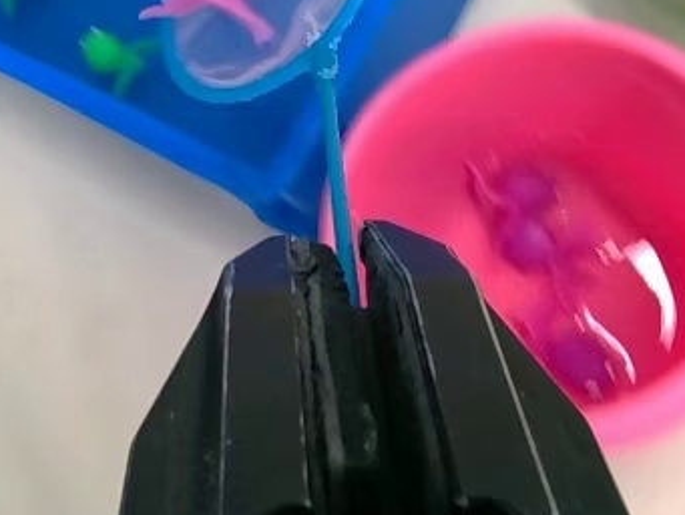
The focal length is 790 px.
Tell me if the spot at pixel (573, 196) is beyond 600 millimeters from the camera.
No.
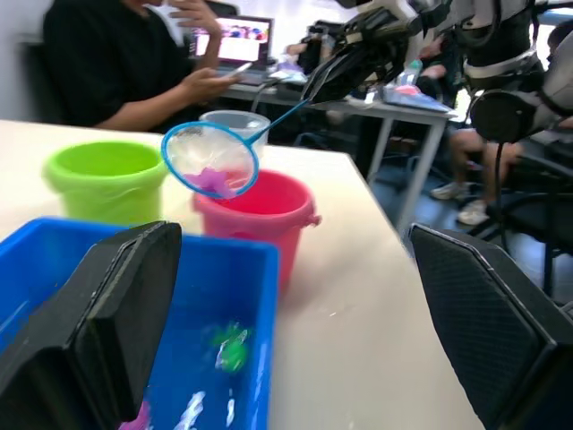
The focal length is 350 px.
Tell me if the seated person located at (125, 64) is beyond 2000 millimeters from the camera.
No.
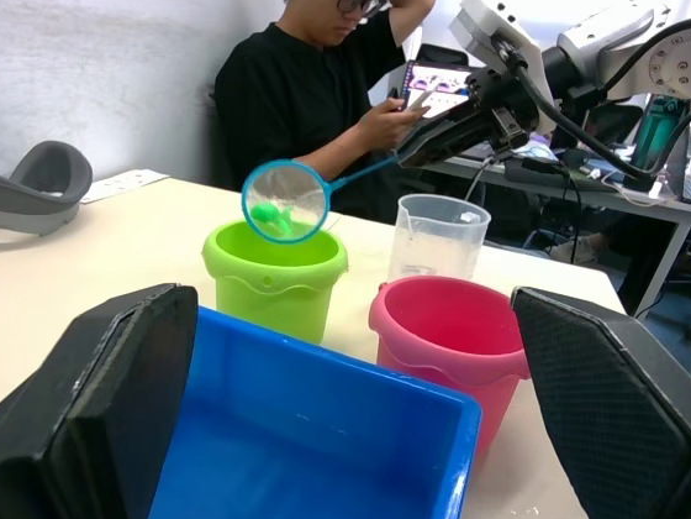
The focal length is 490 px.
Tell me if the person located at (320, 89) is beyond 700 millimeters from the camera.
Yes.
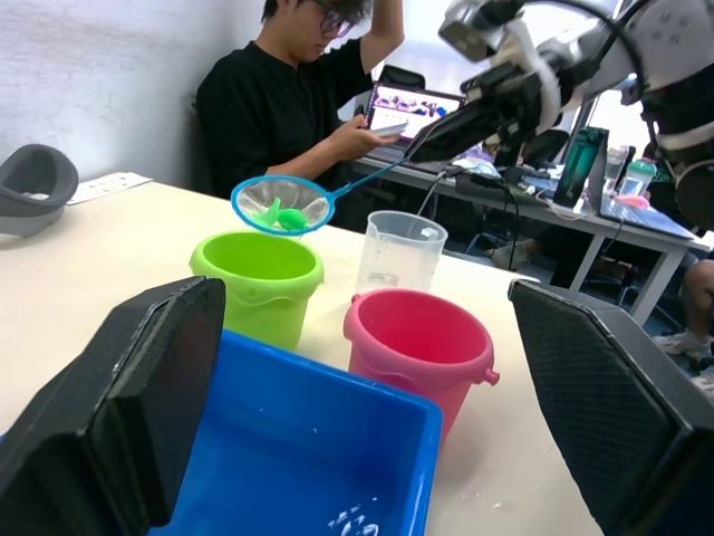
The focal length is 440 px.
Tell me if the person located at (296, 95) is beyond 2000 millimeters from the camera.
No.
